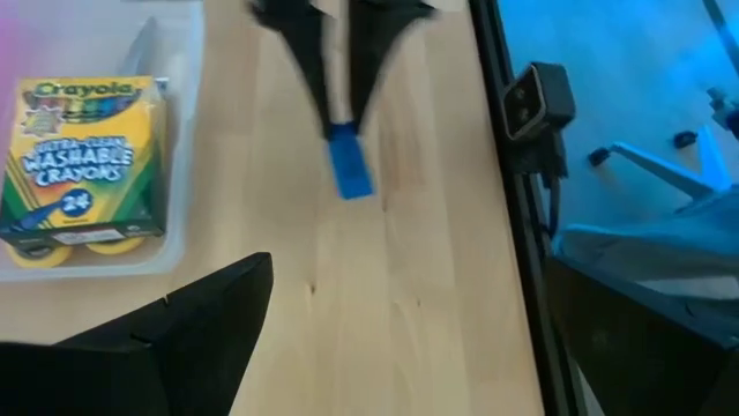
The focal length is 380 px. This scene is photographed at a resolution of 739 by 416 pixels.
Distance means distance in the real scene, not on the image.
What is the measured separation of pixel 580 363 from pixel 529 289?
0.181 m

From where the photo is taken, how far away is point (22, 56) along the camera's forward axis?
0.859 feet

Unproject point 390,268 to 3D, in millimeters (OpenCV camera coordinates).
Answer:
(12, 38, 253)

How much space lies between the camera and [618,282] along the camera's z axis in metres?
0.086

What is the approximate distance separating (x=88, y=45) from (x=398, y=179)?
25.2 cm

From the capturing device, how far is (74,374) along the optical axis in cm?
4.6

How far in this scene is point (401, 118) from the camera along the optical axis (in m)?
0.297

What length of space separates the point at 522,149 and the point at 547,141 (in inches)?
1.02

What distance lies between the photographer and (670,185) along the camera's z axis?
49.96 inches

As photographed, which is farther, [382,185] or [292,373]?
[382,185]

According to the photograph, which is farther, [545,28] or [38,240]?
[545,28]

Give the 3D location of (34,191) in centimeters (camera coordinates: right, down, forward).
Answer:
(-18.0, -1.1, 19.7)

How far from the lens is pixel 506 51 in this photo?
0.335m

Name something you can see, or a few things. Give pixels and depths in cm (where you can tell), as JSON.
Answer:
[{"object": "crayon box", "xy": [87, 156], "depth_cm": 20.7}, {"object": "clear box", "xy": [179, 173]}]

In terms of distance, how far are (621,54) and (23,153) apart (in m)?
1.782

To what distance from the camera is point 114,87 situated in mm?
226

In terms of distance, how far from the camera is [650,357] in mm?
70

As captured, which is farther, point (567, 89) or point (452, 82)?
point (452, 82)
